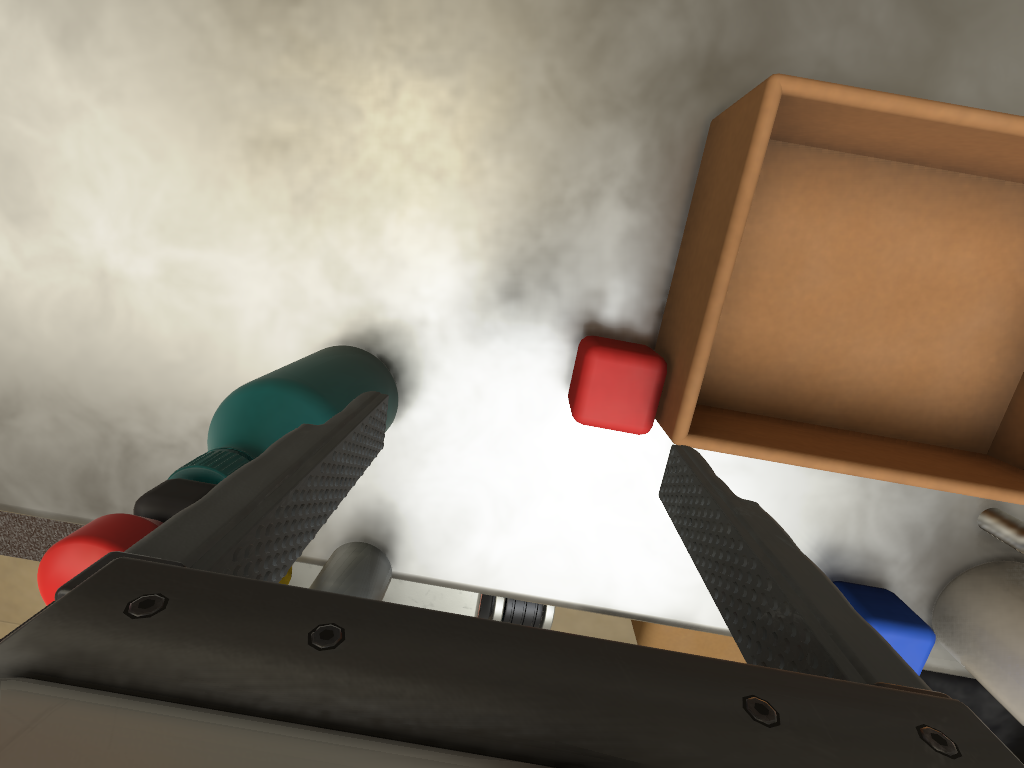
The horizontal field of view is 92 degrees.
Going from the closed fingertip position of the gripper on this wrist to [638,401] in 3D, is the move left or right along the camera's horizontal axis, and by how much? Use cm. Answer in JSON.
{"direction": "right", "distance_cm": 6.8}

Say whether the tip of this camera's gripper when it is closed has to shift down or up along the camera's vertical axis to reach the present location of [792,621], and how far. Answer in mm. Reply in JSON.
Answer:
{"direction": "down", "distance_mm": 26}

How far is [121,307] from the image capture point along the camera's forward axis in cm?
33.9

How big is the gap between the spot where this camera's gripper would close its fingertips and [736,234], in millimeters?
143

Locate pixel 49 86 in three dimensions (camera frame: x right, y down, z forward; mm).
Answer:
(-285, -183, 306)

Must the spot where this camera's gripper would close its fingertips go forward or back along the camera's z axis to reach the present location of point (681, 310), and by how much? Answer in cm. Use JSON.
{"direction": "forward", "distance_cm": 7.9}

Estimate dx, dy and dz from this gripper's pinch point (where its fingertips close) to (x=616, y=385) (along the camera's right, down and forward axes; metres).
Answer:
(0.055, -0.025, 0.081)

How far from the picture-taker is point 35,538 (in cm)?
129.3

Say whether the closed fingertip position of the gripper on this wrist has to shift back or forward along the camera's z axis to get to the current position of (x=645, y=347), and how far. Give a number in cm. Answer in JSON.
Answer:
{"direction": "forward", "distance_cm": 10.5}

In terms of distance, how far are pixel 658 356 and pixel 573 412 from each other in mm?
59

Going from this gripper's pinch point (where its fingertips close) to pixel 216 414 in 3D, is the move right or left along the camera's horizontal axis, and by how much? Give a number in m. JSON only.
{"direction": "left", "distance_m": 0.148}

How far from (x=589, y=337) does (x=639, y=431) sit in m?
0.067

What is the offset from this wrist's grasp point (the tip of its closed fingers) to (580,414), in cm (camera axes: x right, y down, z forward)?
(3.5, -0.8, 8.7)

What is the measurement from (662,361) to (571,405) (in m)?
0.060

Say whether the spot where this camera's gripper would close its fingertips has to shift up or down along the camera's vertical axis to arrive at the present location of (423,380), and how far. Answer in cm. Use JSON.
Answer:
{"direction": "up", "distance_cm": 2.8}

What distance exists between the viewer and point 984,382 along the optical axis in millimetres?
320

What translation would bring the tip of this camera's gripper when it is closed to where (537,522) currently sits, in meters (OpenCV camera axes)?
(0.013, 0.077, 0.161)

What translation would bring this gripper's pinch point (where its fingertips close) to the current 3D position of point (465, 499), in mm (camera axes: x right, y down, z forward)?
(-40, 59, 158)

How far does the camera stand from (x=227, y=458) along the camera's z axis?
0.200 meters

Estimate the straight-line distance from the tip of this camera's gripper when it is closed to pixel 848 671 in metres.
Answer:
0.131
